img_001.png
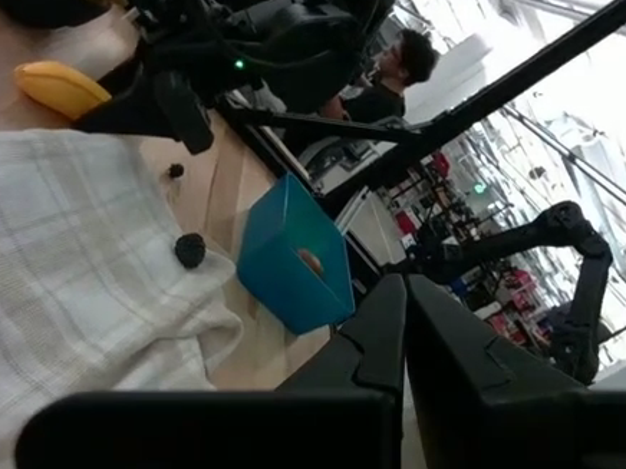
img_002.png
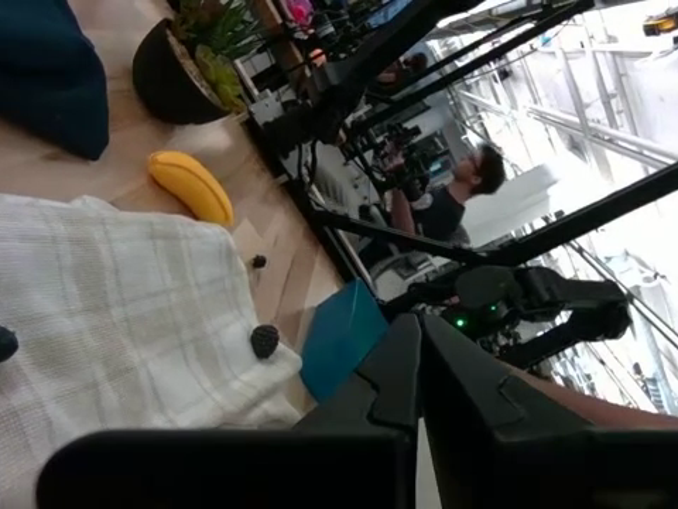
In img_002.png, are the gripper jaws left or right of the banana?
Right.
